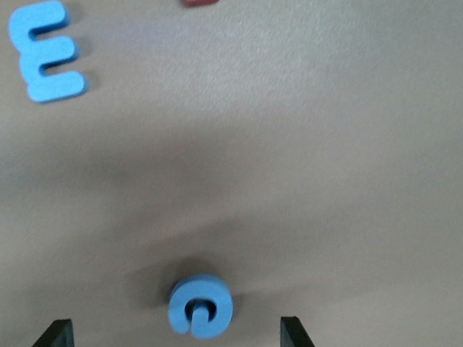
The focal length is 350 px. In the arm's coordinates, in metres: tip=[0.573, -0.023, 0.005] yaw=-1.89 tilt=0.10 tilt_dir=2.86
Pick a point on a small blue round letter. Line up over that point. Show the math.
Small blue round letter: pixel (200, 307)
Spot straight below the gripper: (178, 314)
Gap right in the image ≈ 0.011 m
Gap up in the image ≈ 0.003 m
Image right, in the arm's axes = (cos(yaw), sin(yaw)) = (cos(-1.89), sin(-1.89)) = (-0.314, -0.949)
Image up, in the arm's axes = (-sin(yaw), cos(yaw)) = (0.949, -0.314)
Move = gap right · image right + gap up · image up = 0.011 · (-0.314, -0.949) + 0.003 · (0.949, -0.314) = (-0.001, -0.011) m
New position = tip + move = (0.573, -0.023) + (-0.001, -0.011) = (0.572, -0.034) m
Length of the move = √((-0.001)² + (-0.011)²) = 0.011 m
Lined up to begin with (within 0.02 m)? 0.011 < 0.02, so yes
